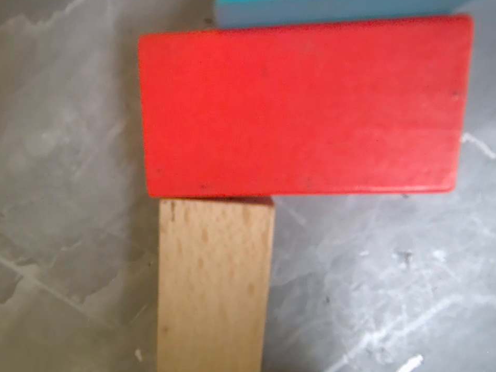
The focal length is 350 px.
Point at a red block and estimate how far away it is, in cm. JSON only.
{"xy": [304, 108], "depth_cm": 6.6}
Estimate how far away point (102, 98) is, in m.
0.084
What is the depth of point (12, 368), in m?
0.104
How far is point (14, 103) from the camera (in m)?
0.087
